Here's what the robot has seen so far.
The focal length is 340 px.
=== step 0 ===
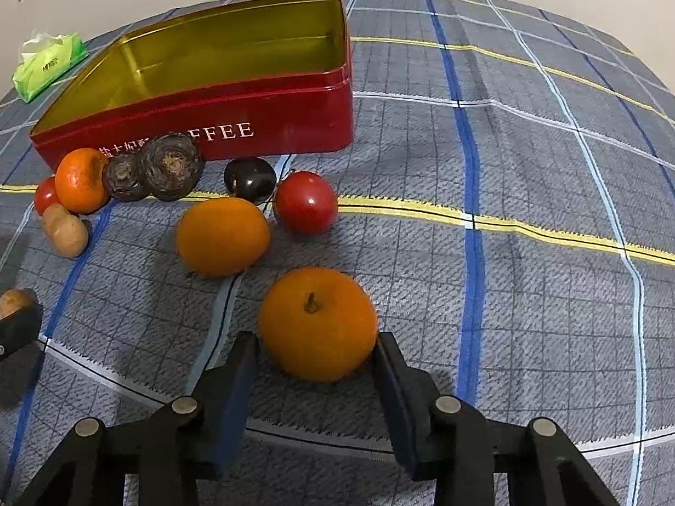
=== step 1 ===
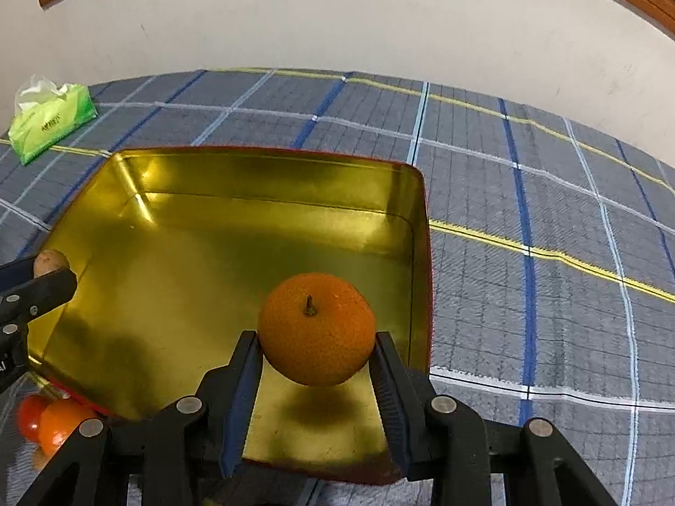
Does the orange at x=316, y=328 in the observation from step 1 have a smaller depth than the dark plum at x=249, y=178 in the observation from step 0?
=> yes
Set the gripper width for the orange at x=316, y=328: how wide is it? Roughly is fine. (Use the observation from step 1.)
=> approximately 0.04 meters
